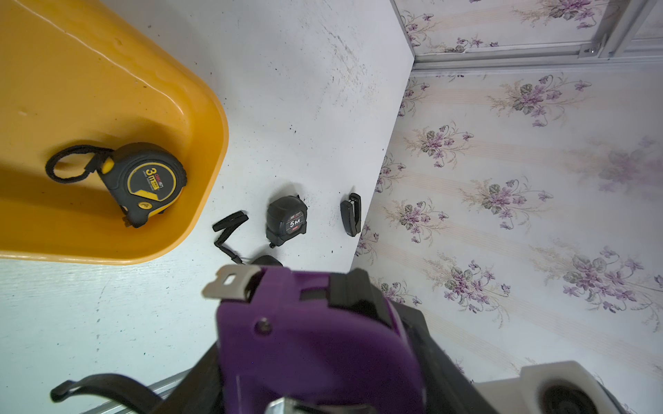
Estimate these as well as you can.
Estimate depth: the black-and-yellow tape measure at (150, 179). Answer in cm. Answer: 21.9
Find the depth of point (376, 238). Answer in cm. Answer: 75.4
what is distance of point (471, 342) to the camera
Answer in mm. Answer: 579
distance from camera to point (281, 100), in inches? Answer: 13.8
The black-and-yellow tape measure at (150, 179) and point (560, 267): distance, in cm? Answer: 74.1
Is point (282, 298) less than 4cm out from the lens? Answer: no
